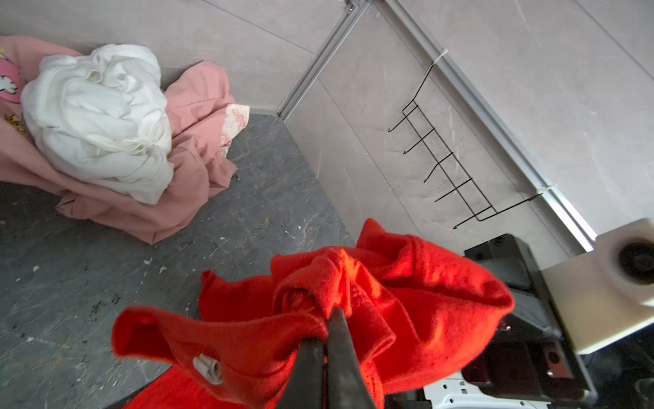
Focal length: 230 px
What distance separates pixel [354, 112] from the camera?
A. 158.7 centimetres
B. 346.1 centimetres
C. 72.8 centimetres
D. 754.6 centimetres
C. 72.8 centimetres
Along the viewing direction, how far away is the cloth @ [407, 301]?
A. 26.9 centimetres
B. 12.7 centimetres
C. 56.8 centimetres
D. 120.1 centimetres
B. 12.7 centimetres
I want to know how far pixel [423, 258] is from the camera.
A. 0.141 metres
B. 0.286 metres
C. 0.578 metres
A. 0.141 metres
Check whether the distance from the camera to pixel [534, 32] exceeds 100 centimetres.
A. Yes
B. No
B. No
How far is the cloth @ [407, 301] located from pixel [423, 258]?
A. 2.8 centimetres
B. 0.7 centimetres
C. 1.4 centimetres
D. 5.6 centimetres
A. 2.8 centimetres
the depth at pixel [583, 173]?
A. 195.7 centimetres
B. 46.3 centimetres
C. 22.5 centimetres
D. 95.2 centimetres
B. 46.3 centimetres
